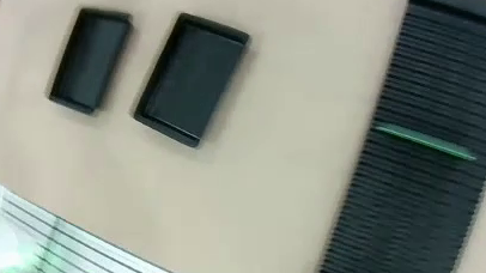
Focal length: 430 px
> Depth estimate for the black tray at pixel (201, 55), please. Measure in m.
About 0.652m.
